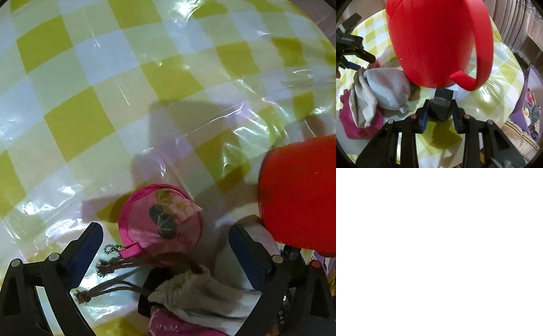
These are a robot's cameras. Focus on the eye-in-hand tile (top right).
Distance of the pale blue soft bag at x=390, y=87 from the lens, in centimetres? around 9.2 centimeters
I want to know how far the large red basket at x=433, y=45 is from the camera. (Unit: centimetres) around 6.8 centimeters
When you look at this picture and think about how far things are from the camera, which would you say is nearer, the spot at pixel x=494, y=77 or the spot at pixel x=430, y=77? the spot at pixel x=430, y=77
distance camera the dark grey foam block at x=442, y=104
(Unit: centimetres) around 10.9 centimeters
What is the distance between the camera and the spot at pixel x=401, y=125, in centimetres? around 6.5 centimeters
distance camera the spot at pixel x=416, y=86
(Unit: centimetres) around 14.2 centimeters
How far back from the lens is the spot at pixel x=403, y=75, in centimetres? around 12.4 centimeters
